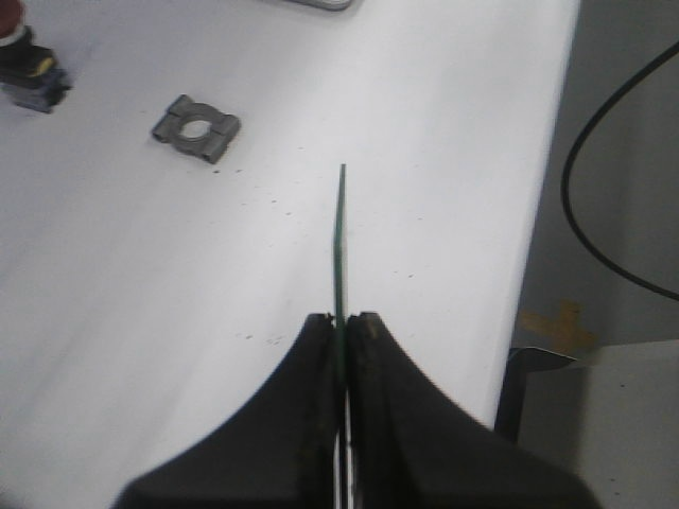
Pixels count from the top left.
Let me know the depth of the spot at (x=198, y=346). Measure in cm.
Approximately 29.8 centimeters
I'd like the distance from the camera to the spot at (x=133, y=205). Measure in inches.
Approximately 13.6 inches
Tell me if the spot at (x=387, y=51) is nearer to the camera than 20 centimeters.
Nope
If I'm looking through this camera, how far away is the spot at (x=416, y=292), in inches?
Approximately 12.3 inches
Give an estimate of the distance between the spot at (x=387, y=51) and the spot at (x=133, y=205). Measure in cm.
Approximately 22.8 centimeters
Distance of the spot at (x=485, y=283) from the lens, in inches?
Approximately 12.4 inches
